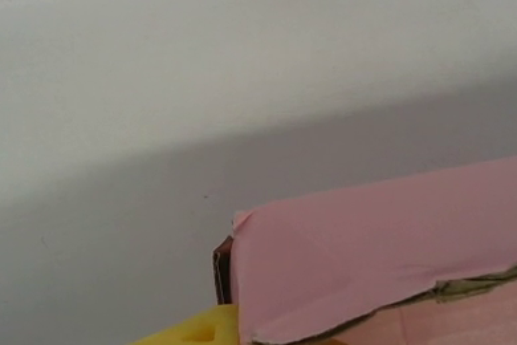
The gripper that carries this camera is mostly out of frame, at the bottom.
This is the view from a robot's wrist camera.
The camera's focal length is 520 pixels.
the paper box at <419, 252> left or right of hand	Right.
